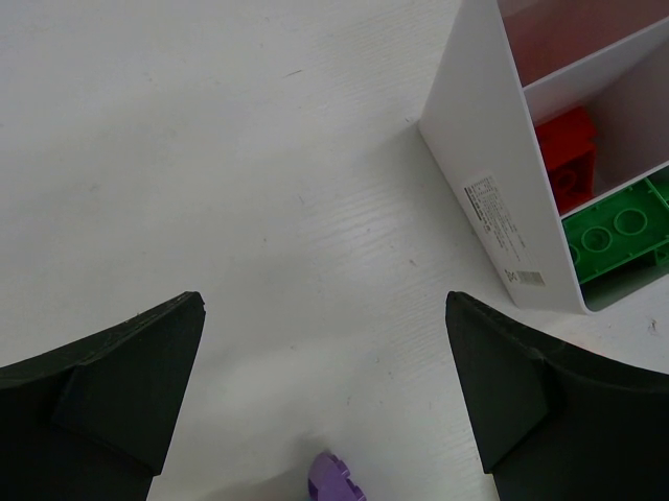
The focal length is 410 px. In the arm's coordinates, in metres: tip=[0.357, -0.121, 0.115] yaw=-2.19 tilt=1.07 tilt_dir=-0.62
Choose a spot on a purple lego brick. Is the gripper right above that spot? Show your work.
Purple lego brick: at (330, 484)
Where the gripper would land: (328, 313)
Gap right in the image ≈ 0.002 m
Gap up in the image ≈ -0.088 m
Image right, in the arm's axes = (cos(yaw), sin(yaw)) = (cos(-2.19), sin(-2.19)) = (-0.580, -0.814)
Image up, in the arm's axes = (-sin(yaw), cos(yaw)) = (0.814, -0.580)
Move = gap right · image right + gap up · image up = 0.002 · (-0.580, -0.814) + (-0.088) · (0.814, -0.580) = (-0.073, 0.049) m
Goal = tip + move = (0.357, -0.121) + (-0.073, 0.049) = (0.284, -0.072) m
Length of the move = √((-0.073)² + 0.049²) = 0.088 m
Lined up (within 0.02 m)? 0.088 ≥ 0.02, so no
